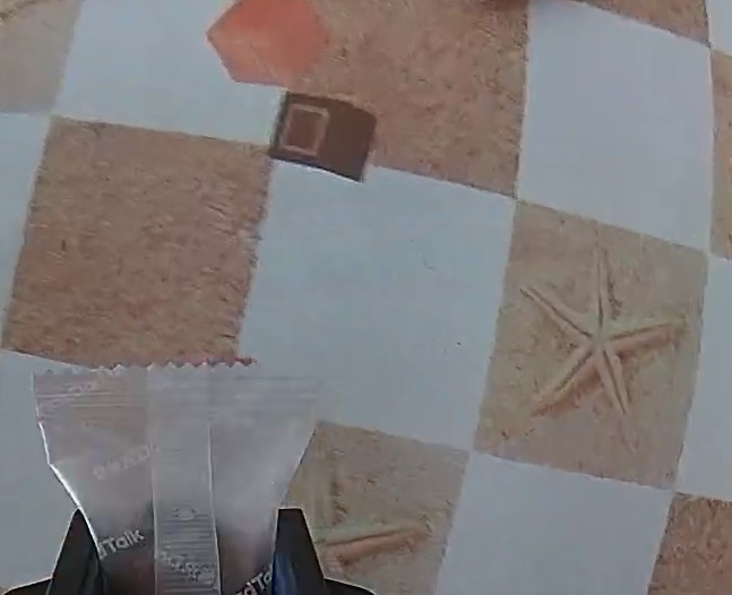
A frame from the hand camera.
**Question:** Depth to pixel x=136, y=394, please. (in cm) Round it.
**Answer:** Depth: 11 cm.

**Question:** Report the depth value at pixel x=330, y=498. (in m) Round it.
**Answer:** Roughly 0.16 m.

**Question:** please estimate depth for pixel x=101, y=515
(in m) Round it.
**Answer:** Around 0.10 m.

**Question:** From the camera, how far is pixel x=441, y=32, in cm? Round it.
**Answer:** Around 18 cm.

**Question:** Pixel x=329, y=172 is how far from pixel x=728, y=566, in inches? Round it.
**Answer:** roughly 6 in

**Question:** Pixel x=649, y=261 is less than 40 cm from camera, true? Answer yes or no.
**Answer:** yes

